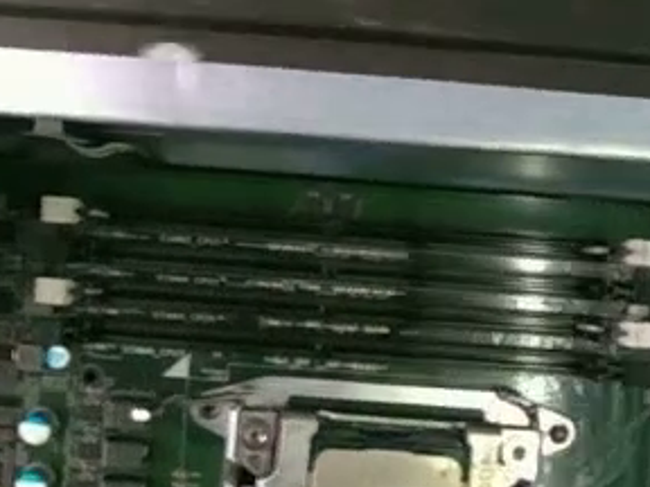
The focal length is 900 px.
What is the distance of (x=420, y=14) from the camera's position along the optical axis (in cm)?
9.1

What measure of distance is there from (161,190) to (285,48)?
0.497 ft

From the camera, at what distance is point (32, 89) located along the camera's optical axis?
0.09 metres

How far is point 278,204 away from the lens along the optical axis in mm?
240

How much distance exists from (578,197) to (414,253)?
4.7 cm

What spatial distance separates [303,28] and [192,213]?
0.15 meters

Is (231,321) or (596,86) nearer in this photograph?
(596,86)

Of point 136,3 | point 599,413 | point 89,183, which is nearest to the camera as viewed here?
point 136,3

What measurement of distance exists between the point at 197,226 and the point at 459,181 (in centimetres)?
7.0

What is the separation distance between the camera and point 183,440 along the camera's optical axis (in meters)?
0.24

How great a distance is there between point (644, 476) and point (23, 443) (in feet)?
0.55

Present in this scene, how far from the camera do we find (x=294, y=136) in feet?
0.30

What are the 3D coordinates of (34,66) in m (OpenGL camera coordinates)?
(-0.029, 0.018, -0.087)

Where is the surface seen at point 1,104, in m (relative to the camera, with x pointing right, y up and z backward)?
(-0.033, 0.014, -0.087)

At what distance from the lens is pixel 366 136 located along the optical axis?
0.301 feet

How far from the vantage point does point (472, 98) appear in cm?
9.3

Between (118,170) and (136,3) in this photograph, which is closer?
(136,3)

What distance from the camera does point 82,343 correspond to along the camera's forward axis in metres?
0.23

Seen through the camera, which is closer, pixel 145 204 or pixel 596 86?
pixel 596 86

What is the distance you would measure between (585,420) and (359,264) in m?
0.07

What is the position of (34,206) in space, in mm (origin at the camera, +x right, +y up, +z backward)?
(-78, 10, -232)

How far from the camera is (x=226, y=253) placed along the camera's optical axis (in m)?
0.24

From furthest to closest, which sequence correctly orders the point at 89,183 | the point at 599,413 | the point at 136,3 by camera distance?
1. the point at 599,413
2. the point at 89,183
3. the point at 136,3
